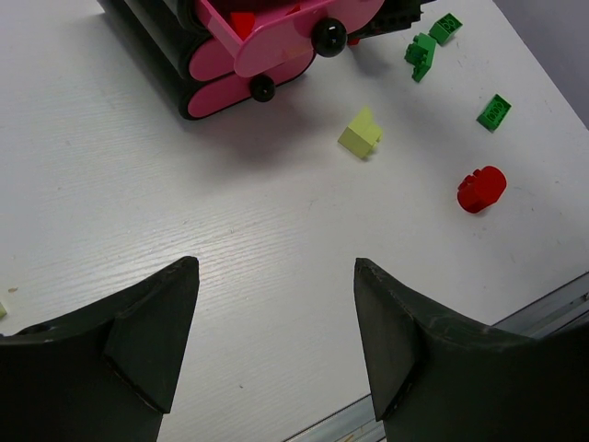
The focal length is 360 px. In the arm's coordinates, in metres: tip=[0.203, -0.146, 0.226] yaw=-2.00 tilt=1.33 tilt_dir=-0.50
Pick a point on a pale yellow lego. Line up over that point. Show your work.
Pale yellow lego: at (360, 134)
Going straight down, the gripper lands at: (216, 334)
Offset right in the image ~ 0.145 m
Offset up in the image ~ 0.234 m
Image right, in the arm's axes = (cos(yaw), sin(yaw)) = (cos(-2.00), sin(-2.00)) = (-0.416, -0.909)
Image up, in the arm's axes = (-sin(yaw), cos(yaw)) = (0.909, -0.416)
Move = offset right * image right + offset up * image up = 0.145 * (-0.416, -0.909) + 0.234 * (0.909, -0.416) = (0.152, -0.229) m
Goal = tip + move = (0.203, -0.146) + (0.152, -0.229) = (0.355, -0.375) m
Distance to move = sqrt(0.152**2 + (-0.229)**2) = 0.275 m
Lined up before moving (within 0.02 m)? 0.275 >= 0.02, so no
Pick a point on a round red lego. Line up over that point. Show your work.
Round red lego: at (482, 189)
Going straight down, the gripper lands at: (216, 334)
Offset right in the image ~ 0.311 m
Offset up in the image ~ 0.186 m
Image right, in the arm's axes = (cos(yaw), sin(yaw)) = (cos(-2.00), sin(-2.00)) = (-0.416, -0.909)
Image up, in the arm's axes = (-sin(yaw), cos(yaw)) = (0.909, -0.416)
Move = offset right * image right + offset up * image up = 0.311 * (-0.416, -0.909) + 0.186 * (0.909, -0.416) = (0.040, -0.360) m
Goal = tip + move = (0.203, -0.146) + (0.040, -0.360) = (0.243, -0.506) m
Distance to move = sqrt(0.040**2 + (-0.360)**2) = 0.362 m
Lined up before moving (within 0.02 m)? 0.362 >= 0.02, so no
